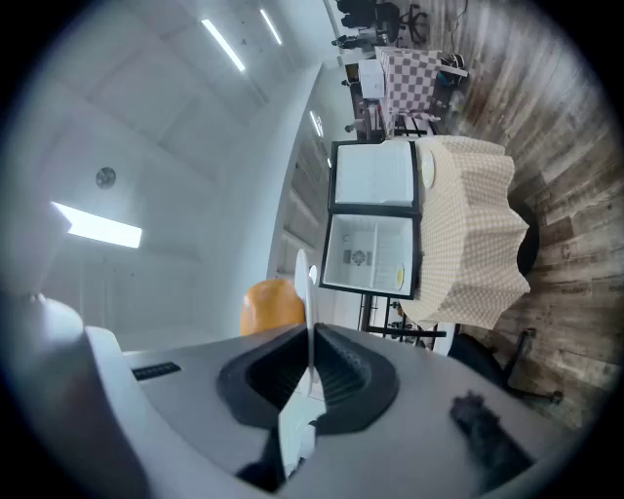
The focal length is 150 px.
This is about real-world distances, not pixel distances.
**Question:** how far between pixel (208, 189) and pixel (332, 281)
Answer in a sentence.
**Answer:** The direct distance between pixel (208, 189) and pixel (332, 281) works out to 108.7 in.

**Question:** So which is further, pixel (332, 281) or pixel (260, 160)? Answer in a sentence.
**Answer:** Measured from the camera, the farther of pixel (332, 281) and pixel (260, 160) is pixel (260, 160).

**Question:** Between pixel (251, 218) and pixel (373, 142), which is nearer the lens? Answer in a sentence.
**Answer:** Looking at pixel (373, 142) and pixel (251, 218), what sits nearer the lens is pixel (373, 142).

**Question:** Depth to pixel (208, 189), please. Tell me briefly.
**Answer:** The z-distance from the camera to pixel (208, 189) is 87.8 in.

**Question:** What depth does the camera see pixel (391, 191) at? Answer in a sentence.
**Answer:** From where the picture was taken, pixel (391, 191) is about 24.9 in away.

